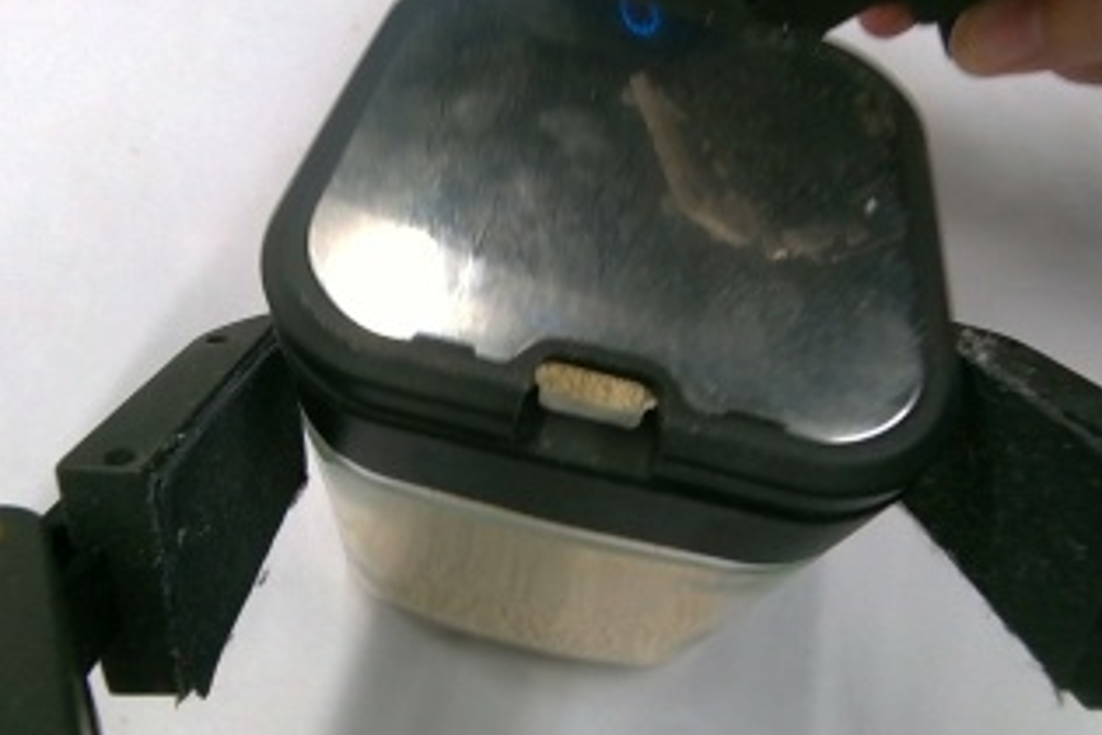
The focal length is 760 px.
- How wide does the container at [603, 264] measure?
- 0.074 meters.
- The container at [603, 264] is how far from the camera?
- 0.088 meters.
